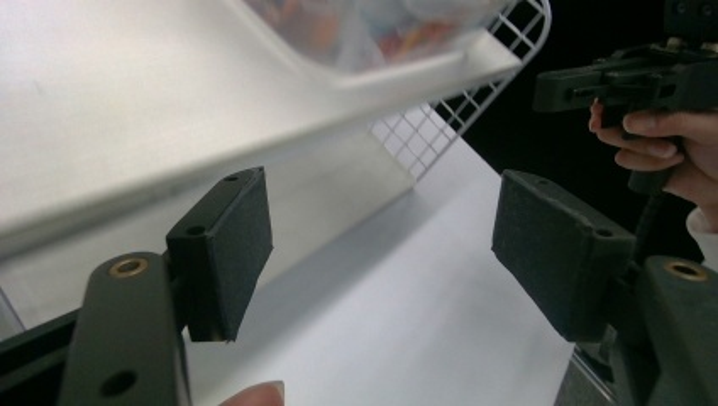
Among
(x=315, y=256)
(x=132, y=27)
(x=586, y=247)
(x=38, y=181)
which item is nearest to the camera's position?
(x=586, y=247)

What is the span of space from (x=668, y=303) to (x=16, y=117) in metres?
0.161

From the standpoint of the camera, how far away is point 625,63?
0.865ft

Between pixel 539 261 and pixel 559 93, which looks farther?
pixel 559 93

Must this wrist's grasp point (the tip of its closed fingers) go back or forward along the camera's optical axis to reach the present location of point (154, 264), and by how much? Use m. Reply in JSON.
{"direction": "back", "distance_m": 0.037}

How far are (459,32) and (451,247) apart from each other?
28.3 cm

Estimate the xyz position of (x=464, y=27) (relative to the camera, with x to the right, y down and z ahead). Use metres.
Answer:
(0.069, -0.115, 0.240)

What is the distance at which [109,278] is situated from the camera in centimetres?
6.7

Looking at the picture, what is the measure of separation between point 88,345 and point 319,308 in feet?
0.954

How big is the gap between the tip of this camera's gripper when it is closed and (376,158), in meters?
0.371

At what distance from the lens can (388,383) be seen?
0.322 meters

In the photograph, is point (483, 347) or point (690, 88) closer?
point (690, 88)

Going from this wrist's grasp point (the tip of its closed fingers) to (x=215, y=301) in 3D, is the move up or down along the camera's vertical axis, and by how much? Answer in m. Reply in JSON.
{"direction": "down", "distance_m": 0.025}

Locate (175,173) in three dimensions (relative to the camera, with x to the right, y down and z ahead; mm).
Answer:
(-59, -10, 118)

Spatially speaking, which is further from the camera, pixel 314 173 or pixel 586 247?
pixel 314 173

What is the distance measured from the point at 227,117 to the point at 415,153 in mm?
428

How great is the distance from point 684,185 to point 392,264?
0.267 meters

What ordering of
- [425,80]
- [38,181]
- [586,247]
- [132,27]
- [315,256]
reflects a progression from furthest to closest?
[315,256] > [425,80] > [132,27] > [38,181] > [586,247]

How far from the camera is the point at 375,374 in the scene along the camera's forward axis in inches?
12.65

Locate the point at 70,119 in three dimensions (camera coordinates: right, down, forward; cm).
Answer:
(-8.9, -2.6, 11.2)

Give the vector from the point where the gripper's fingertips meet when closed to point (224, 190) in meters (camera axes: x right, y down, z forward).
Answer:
(-0.038, 0.001, -0.016)

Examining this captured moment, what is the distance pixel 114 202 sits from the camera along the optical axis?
0.106m

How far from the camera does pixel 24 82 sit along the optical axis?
113mm

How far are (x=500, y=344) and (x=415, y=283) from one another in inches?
4.64

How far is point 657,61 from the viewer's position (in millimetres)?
264

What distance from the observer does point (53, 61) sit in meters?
0.121

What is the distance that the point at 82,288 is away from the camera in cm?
24.7
